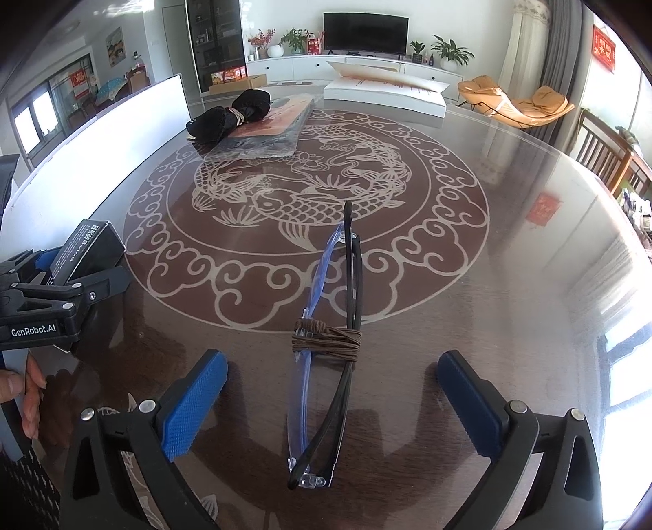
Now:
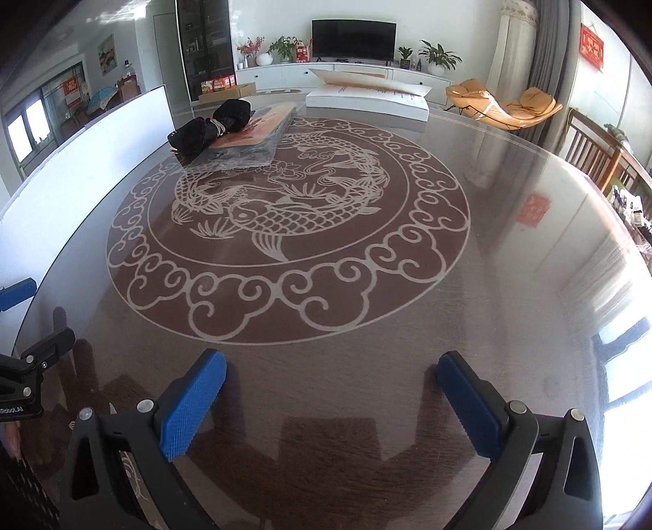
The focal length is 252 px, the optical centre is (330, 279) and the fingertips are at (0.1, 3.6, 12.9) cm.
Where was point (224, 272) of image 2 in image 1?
[251, 261]
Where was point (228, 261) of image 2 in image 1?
[255, 249]
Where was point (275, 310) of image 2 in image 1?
[305, 299]
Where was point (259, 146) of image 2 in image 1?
[280, 137]
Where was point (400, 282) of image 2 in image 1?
[426, 274]
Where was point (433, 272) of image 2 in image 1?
[456, 265]
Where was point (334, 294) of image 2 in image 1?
[363, 284]
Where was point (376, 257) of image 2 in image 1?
[402, 249]
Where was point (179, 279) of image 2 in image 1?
[203, 267]
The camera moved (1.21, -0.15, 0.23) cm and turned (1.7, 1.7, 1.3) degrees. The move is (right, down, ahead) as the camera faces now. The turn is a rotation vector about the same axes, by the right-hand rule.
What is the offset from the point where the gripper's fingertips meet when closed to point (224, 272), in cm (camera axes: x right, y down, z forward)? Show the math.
Same point in image 1: (251, 261)
Lens distortion: too large to triangulate
Depth by eye ~ 14.6 cm
Right of the camera ~ -6.6 cm
Down from the camera ~ -0.4 cm
From the fingertips = (right, down, depth) - fingertips = (-6.6, -0.4, 14.6) - (0.1, 3.6, 12.9) = (-6.7, -4.0, 1.7) cm
If I closed now, would that point be between the fingertips? no
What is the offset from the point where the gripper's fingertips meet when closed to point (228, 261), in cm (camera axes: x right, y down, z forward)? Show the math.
Same point in image 1: (255, 249)
Lens distortion: too large to triangulate
Depth by eye ~ 15.1 cm
Right of the camera ~ -6.5 cm
Down from the camera ~ -1.2 cm
From the fingertips = (right, down, depth) - fingertips = (-6.5, -1.2, 15.1) - (0.1, 3.6, 12.9) = (-6.6, -4.8, 2.2) cm
If I closed now, would that point be between the fingertips? no
